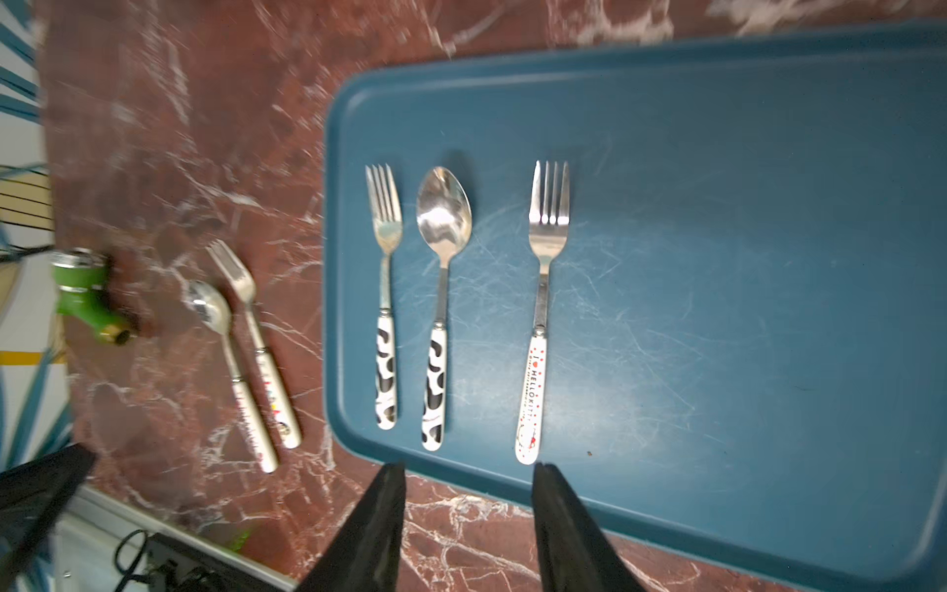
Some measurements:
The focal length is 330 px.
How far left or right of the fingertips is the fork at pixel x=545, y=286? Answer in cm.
Right by 4.9 cm.
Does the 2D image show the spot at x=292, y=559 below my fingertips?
Yes.
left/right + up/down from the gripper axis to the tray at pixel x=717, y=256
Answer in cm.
Right by 13.8 cm, up by 2.2 cm.
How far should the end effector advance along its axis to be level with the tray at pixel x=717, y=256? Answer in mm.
112 mm.
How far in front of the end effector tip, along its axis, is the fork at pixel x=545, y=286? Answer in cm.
13.0 cm.
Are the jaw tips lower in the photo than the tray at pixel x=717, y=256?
Yes.
